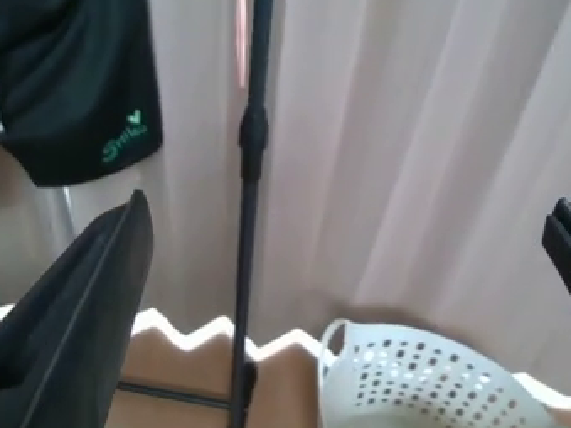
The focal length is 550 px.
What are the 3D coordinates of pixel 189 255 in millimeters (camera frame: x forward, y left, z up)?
(1202, 210, -91)

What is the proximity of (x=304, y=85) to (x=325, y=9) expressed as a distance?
0.127 meters

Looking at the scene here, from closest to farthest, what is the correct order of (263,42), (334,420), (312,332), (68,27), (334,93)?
(263,42), (68,27), (334,93), (334,420), (312,332)

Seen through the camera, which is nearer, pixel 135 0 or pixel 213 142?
pixel 135 0

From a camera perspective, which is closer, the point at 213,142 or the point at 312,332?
the point at 213,142

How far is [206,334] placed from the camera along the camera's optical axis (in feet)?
4.632

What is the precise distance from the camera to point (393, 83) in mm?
883

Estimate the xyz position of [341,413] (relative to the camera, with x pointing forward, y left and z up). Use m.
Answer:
(1.165, -0.122, -0.438)

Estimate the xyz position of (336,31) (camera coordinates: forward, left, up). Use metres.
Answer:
(0.833, -0.078, 0.277)

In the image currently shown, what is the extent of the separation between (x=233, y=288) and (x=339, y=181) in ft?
1.504

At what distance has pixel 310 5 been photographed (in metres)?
0.797

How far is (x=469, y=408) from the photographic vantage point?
1.125 meters

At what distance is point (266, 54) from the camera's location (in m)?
0.574

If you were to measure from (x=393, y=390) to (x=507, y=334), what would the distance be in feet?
0.984

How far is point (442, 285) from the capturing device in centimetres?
115.0

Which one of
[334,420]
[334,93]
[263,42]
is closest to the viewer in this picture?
[263,42]

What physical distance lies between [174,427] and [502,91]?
0.977 m

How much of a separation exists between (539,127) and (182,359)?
97.7cm

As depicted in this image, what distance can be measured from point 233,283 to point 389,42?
73.2cm

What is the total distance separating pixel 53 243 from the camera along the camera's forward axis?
1203 mm

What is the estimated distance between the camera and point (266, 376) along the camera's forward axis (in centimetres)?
134.2

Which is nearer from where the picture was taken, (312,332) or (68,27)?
(68,27)

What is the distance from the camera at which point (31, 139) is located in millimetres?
744
